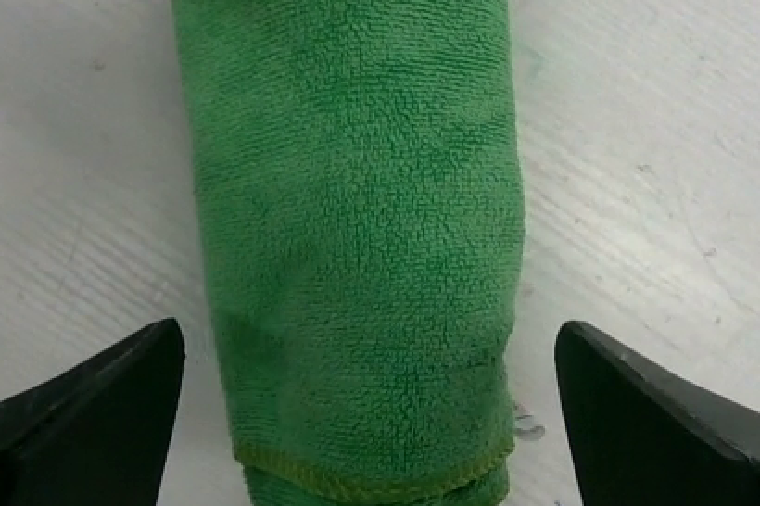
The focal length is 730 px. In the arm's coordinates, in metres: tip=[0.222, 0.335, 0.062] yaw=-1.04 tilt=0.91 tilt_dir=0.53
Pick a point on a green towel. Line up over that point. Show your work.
Green towel: at (342, 0)
Where the gripper would land: (367, 340)
Error right in the picture ~ -0.004 m
Error up in the picture ~ 0.064 m
Picture right, in the arm's axes = (cos(yaw), sin(yaw)) = (cos(-1.04), sin(-1.04)) = (0.506, -0.862)
Picture up, in the arm's axes = (-sin(yaw), cos(yaw)) = (0.862, 0.506)
Move = error right * picture right + error up * picture up = -0.004 * (0.506, -0.862) + 0.064 * (0.862, 0.506) = (0.053, 0.036) m
New position = tip + move = (0.222, 0.335) + (0.053, 0.036) = (0.275, 0.371) m
Length of the move = sqrt(0.053**2 + 0.036**2) = 0.064 m
Lined up to begin with (within 0.02 m)? 0.064 >= 0.02, so no
